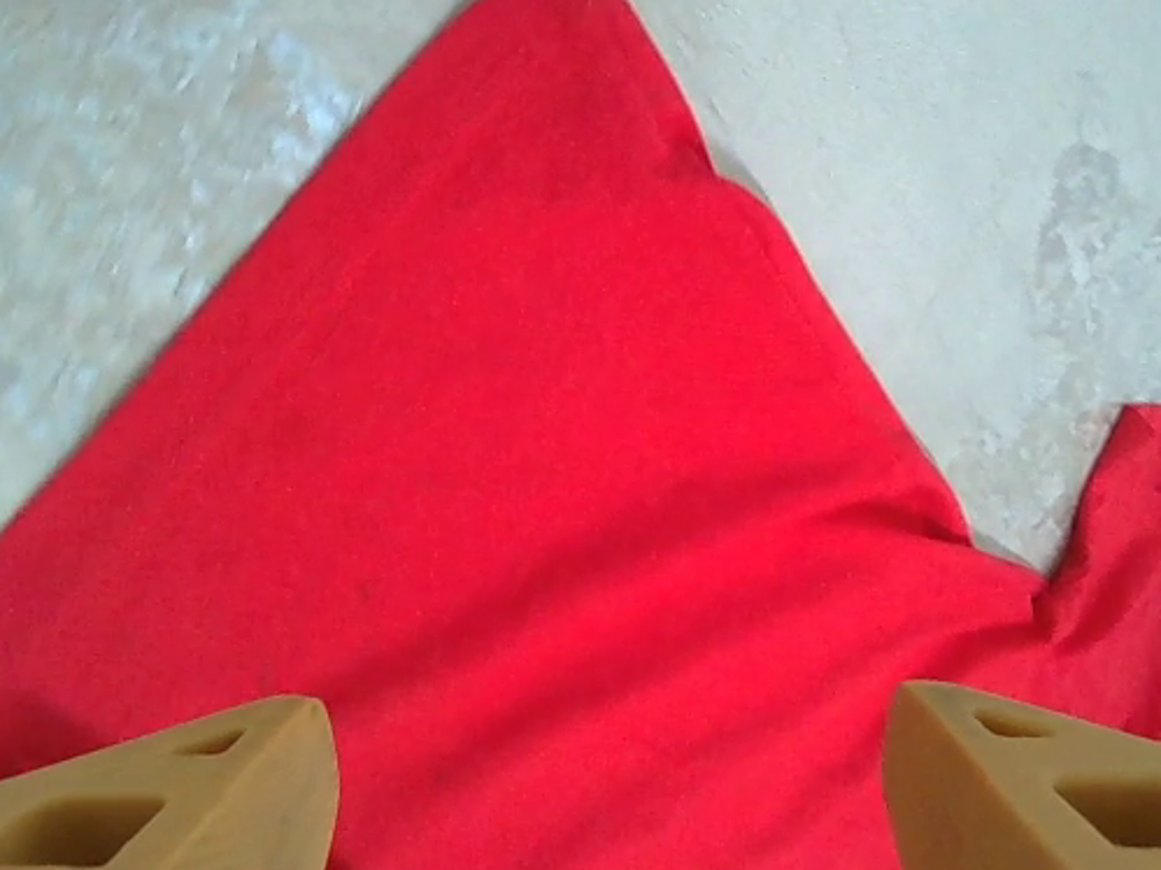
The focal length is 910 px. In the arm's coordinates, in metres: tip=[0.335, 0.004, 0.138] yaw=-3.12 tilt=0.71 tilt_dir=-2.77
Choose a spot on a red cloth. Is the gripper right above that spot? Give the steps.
Red cloth: pixel (522, 466)
Spot straight below the gripper: (231, 461)
Gap right in the image ≈ 0.070 m
Gap up in the image ≈ -0.014 m
Image right, in the arm's axes = (cos(yaw), sin(yaw)) = (cos(-3.12), sin(-3.12)) = (-1.000, -0.022)
Image up, in the arm's axes = (-sin(yaw), cos(yaw)) = (0.022, -1.000)
Move = gap right * image right + gap up * image up = 0.070 * (-1.000, -0.022) + (-0.014) * (0.022, -1.000) = (-0.070, 0.012) m
Goal = tip + move = (0.335, 0.004) + (-0.070, 0.012) = (0.265, 0.016) m
Length of the move = sqrt((-0.070)^2 + 0.012^2) = 0.071 m
Lined up (within 0.02 m)? 0.071 >= 0.02, so no
